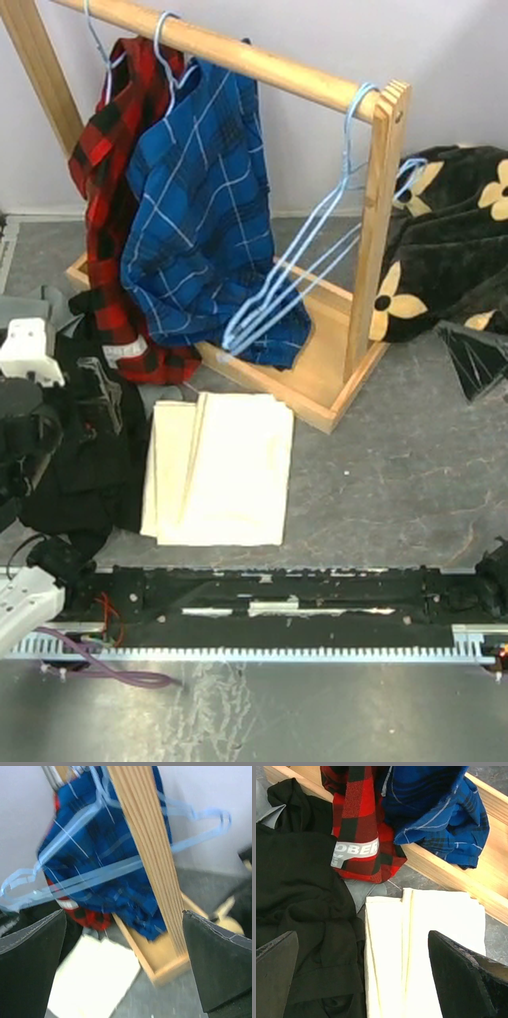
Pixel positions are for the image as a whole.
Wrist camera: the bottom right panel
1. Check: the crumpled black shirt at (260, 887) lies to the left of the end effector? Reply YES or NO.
YES.
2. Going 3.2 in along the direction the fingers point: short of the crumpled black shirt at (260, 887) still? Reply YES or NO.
YES.
